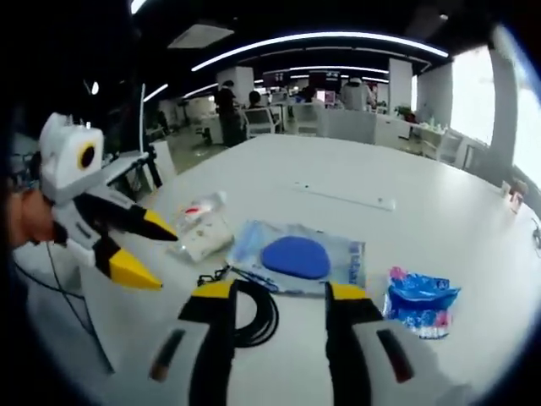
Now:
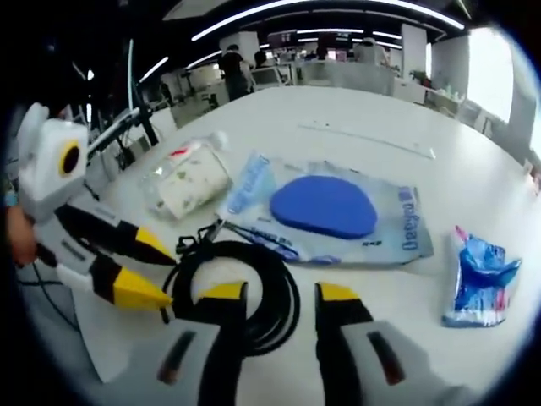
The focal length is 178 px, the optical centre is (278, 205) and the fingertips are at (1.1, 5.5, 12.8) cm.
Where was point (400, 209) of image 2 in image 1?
[348, 259]
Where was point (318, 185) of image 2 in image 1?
[292, 243]
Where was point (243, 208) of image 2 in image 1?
[243, 258]
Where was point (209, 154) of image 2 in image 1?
[218, 218]
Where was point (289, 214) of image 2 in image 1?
[273, 262]
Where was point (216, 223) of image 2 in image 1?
[226, 268]
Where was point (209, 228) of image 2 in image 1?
[221, 271]
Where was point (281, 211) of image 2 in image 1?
[267, 260]
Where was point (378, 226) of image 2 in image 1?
[330, 271]
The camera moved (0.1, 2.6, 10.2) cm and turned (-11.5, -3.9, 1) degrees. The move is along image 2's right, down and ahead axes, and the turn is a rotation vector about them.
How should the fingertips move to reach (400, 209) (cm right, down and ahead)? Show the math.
Same point in image 1: (348, 259)
Lens distortion: too large to triangulate
Depth by eye ≈ 15.1 cm
Right of the camera ≈ 12.5 cm
Down from the camera ≈ 0.4 cm
Offset = (right, down, depth) - fingertips = (12.5, 0.4, 15.1) - (1.1, 5.5, 12.8) = (11.4, -5.1, 2.3) cm
Would the fingertips close on that exact spot? no
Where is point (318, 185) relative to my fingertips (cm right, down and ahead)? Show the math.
Same point in image 1: (292, 243)
Lens distortion: too large to triangulate
Depth by eye ≈ 19.3 cm
Right of the camera ≈ 4.5 cm
Down from the camera ≈ -2.2 cm
Offset = (right, down, depth) - fingertips = (4.5, -2.2, 19.3) - (1.1, 5.5, 12.8) = (3.4, -7.7, 6.5) cm
Would the fingertips close on that exact spot? no
